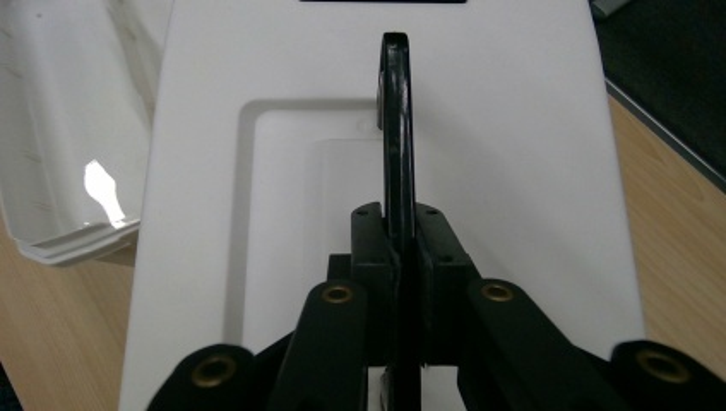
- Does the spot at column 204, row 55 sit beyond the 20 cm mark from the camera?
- No
